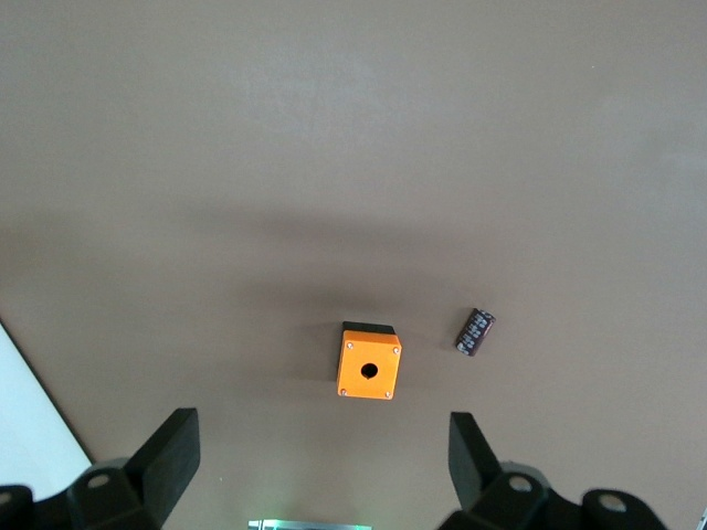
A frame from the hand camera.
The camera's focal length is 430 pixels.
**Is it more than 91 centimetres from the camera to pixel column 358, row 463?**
No.

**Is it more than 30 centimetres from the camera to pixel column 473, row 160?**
Yes.

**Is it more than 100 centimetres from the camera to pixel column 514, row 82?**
No.

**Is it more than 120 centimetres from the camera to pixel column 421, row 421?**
No.

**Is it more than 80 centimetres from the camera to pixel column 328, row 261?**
No.

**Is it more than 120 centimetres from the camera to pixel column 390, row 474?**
No.

